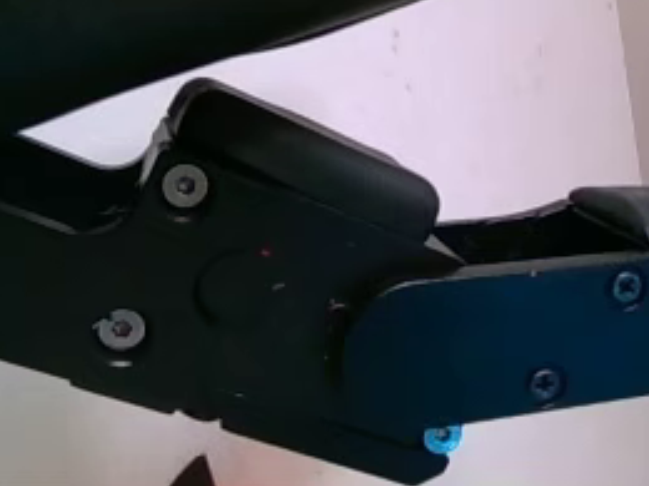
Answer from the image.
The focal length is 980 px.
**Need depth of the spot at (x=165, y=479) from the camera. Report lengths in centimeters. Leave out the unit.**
24.3

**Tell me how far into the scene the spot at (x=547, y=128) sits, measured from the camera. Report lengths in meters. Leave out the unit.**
0.467

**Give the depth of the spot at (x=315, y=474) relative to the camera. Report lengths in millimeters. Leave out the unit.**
298

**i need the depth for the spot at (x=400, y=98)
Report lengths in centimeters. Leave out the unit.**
34.1

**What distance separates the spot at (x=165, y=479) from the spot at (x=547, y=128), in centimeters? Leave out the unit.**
29.0

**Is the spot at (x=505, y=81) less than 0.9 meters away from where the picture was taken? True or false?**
True

